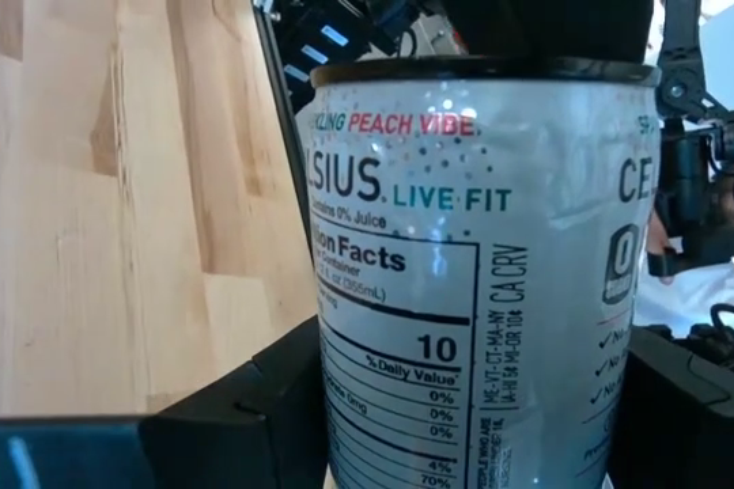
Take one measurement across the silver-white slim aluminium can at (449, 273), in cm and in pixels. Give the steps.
True span: about 5.0 cm
Edges: (316, 273), (636, 273)
Span in the image = 636 - 316 = 320 px
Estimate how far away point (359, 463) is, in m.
0.072
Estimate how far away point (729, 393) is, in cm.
6.2
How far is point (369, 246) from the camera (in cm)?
6.1
